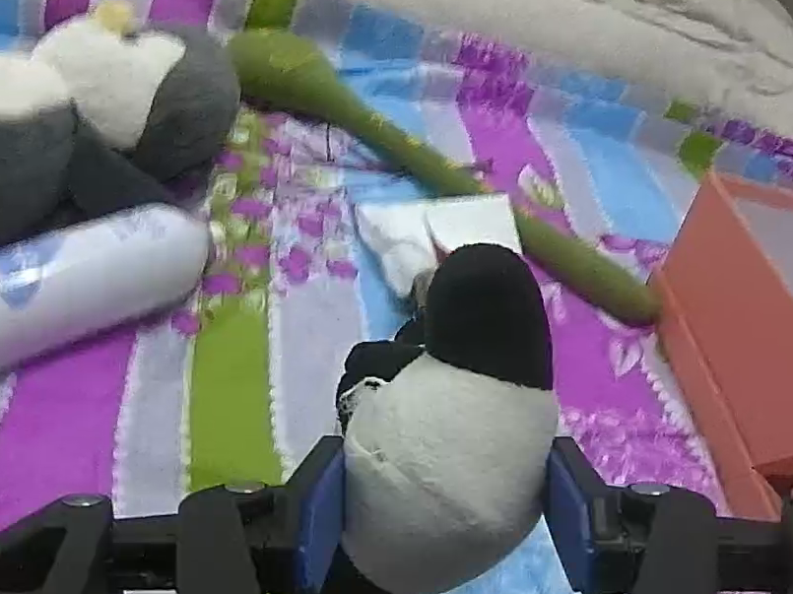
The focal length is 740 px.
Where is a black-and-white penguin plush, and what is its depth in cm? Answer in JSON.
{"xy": [447, 409], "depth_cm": 14.1}
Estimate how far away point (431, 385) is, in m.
0.144
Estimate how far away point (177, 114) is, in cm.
44.2
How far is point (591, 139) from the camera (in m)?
0.732
